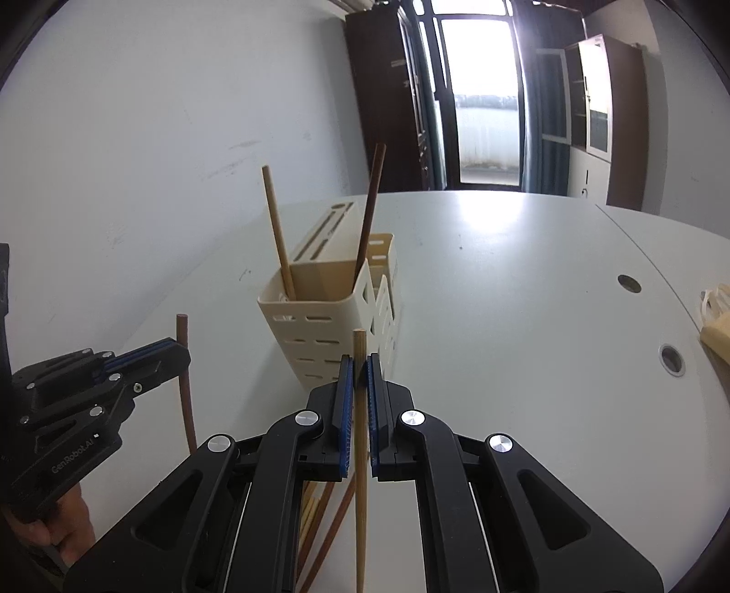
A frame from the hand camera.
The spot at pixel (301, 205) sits 34.0 in from the camera.
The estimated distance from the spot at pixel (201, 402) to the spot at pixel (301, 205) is 28.0 in.
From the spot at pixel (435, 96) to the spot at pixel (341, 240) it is 110.2 in.
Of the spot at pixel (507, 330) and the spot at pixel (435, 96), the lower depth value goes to the spot at pixel (507, 330).
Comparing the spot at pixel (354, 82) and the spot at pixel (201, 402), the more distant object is the spot at pixel (354, 82).
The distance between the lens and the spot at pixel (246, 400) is 11.8 in.
